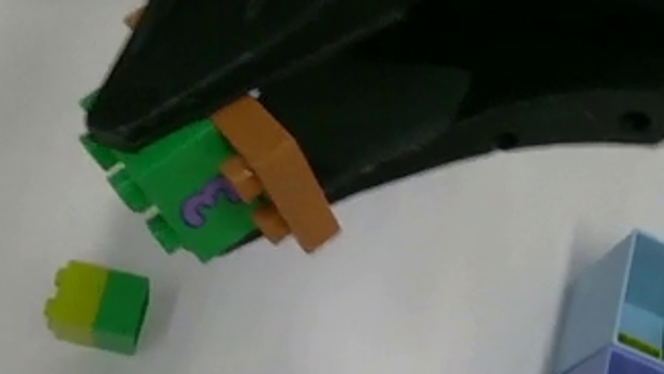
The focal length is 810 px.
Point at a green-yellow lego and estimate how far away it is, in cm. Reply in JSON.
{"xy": [97, 307], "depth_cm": 38.2}
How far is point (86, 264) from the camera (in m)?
0.39
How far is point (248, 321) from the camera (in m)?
0.43
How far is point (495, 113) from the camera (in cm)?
18.9
